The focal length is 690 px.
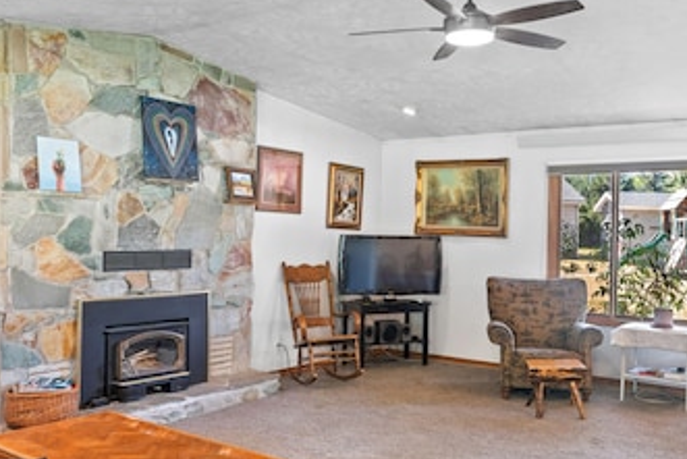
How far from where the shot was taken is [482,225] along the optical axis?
22.9 ft

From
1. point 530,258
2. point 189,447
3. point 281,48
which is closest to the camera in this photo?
point 189,447

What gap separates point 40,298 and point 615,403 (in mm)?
4386

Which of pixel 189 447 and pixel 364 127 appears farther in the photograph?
pixel 364 127

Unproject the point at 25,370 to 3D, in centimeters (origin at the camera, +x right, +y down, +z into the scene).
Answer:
(-208, 93, 467)

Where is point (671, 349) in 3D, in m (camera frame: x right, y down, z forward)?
(2.64, 0.97, 5.36)

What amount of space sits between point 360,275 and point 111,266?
257 cm

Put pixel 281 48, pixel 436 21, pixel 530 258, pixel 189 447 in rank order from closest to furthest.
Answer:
pixel 189 447 → pixel 436 21 → pixel 281 48 → pixel 530 258

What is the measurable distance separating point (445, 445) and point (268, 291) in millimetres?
2618

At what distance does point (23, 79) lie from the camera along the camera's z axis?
4.65 meters

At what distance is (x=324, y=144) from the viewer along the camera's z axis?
700 cm

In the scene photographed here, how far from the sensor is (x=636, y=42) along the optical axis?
14.2 feet

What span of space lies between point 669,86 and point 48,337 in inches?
187

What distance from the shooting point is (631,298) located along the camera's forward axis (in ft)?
20.5

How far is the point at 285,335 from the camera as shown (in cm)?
660

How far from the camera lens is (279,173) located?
650cm

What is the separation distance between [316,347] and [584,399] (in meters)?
2.63

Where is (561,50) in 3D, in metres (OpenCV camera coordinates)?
(1.50, -1.22, 4.68)

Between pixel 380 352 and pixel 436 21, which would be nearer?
pixel 436 21

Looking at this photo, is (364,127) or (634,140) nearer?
(634,140)

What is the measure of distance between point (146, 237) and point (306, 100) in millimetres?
2073

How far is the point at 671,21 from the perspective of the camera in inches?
158

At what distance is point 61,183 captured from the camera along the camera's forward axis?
4829mm
